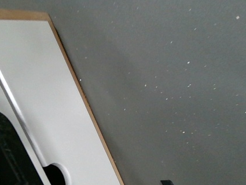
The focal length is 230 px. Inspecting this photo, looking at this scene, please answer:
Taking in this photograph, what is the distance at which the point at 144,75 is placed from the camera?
0.27 metres

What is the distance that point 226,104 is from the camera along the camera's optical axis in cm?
24.9

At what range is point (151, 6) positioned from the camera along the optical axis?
247 mm

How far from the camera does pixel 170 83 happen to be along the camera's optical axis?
262 mm

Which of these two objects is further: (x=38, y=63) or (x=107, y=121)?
(x=107, y=121)

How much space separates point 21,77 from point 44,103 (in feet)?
0.11

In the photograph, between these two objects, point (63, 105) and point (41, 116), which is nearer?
point (41, 116)

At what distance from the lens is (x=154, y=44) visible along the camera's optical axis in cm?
25.7

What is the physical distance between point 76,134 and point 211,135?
0.16 metres

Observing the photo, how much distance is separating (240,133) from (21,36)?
0.26 metres

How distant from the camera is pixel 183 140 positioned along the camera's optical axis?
0.28 metres

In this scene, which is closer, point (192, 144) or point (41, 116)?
point (41, 116)

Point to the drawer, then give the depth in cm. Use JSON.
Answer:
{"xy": [62, 144], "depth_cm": 22.3}

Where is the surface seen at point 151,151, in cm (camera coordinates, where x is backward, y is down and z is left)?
(-29.3, 7.8, -3.7)

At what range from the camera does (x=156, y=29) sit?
252 millimetres

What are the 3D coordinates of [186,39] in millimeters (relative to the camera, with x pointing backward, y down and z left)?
(-245, -55, -67)

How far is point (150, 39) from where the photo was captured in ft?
0.84

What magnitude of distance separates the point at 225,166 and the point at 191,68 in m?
0.12
